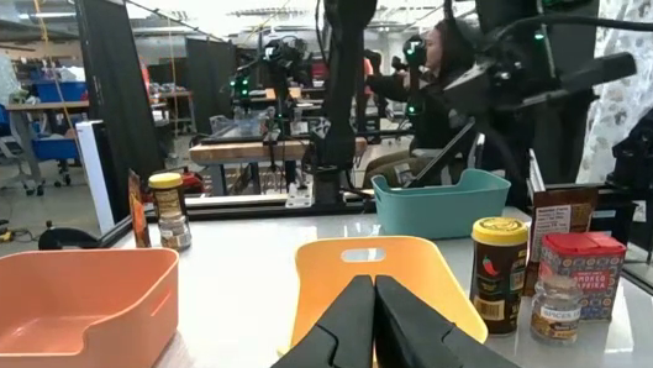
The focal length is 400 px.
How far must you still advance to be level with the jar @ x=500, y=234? About 0.238 m.
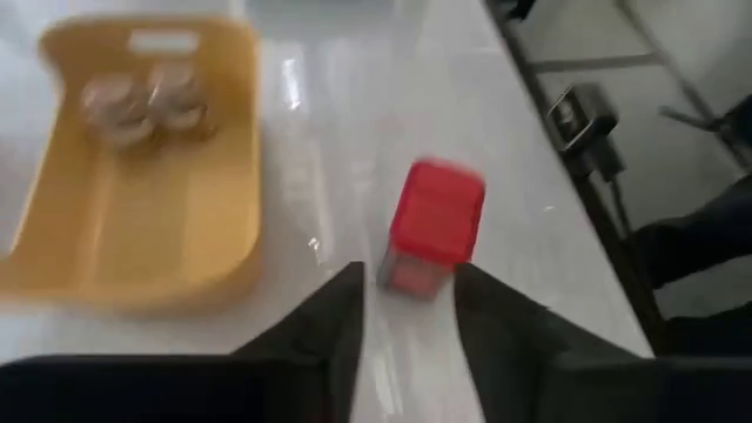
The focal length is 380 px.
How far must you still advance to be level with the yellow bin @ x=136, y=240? About 0.153 m.
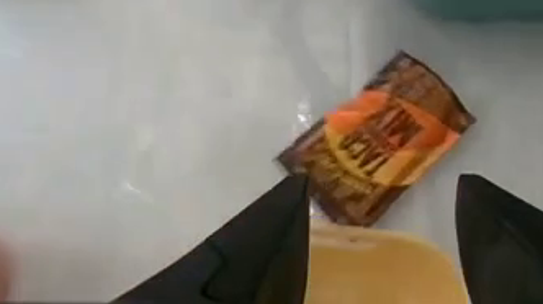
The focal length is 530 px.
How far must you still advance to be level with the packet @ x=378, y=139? About 0.241 m.
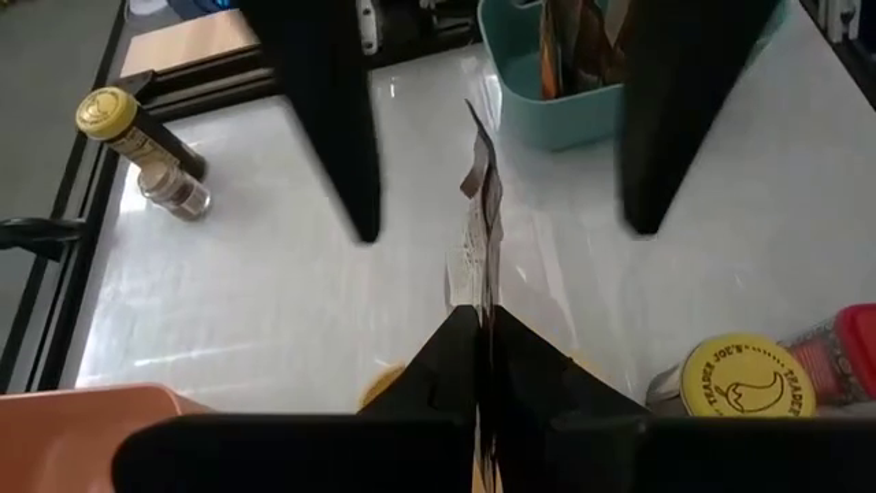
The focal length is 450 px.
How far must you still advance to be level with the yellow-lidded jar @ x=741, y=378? About 0.068 m.
